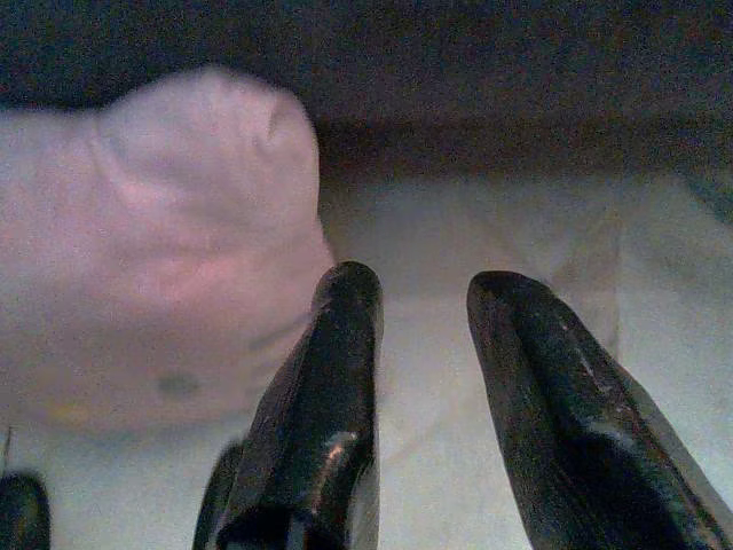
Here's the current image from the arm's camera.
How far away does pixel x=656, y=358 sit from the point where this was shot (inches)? 22.5
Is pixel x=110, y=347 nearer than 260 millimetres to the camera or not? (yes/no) No
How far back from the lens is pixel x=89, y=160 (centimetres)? 27.9
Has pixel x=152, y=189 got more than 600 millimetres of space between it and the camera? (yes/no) No
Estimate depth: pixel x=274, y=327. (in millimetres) 377
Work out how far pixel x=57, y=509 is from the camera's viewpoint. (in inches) 19.4
